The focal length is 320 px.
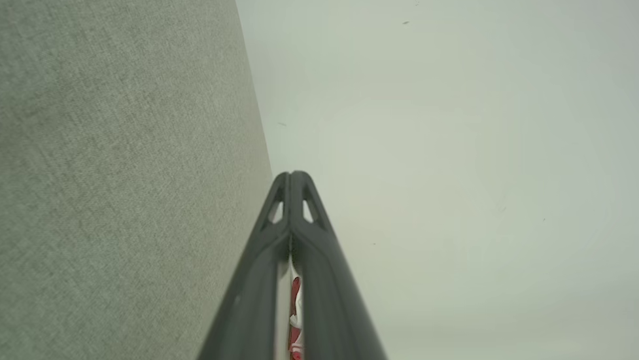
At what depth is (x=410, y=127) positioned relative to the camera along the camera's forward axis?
0.556 m

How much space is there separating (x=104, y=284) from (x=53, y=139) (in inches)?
3.41

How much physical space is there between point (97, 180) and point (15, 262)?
2.24 inches

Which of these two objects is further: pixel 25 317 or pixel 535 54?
pixel 535 54

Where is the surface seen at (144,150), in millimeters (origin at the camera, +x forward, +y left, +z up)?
(208, 121, 20)

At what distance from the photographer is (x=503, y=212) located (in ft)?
2.089

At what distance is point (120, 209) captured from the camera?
0.182m

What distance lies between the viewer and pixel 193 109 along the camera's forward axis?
11.19 inches

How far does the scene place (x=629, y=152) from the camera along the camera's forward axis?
1.789 ft

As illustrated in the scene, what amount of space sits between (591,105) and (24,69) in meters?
0.676

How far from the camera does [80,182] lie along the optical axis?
0.154m

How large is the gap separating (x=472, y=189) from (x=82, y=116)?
61.9cm

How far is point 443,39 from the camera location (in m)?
0.478

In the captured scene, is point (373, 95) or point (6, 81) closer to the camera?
point (6, 81)

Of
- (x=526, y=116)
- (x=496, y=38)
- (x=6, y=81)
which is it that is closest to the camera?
(x=6, y=81)

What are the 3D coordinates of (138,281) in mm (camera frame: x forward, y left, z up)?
(198, 120, -68)

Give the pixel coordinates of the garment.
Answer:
(295, 316)

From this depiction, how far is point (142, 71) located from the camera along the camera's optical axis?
0.683ft
